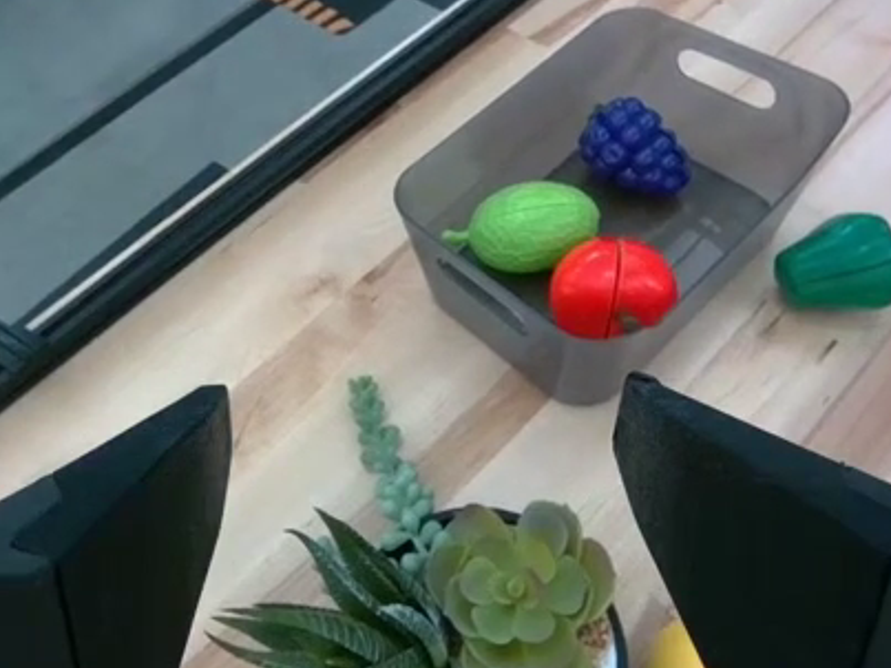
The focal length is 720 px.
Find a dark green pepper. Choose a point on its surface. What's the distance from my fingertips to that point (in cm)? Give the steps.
Where the fingertips would meet: pixel (418, 413), depth ≈ 11.0 cm
Dark green pepper: pixel (843, 268), depth ≈ 33.6 cm
Forward = object depth - fingertip depth = 33.6 - 11.0 = 22.6 cm
Right of the fingertips ≈ 22.3 cm
Down from the fingertips ≈ -2.8 cm
Distance = sqrt(forward^2 + right^2 + down^2) = sqrt(22.6^2 + 22.3^2 + (-2.8)^2) = 31.9 cm
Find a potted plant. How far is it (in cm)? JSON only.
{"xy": [469, 600], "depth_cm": 24.7}
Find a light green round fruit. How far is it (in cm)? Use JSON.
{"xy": [538, 215], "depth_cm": 37.3}
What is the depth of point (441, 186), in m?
0.390
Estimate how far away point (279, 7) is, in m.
2.105
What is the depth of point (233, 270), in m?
0.453
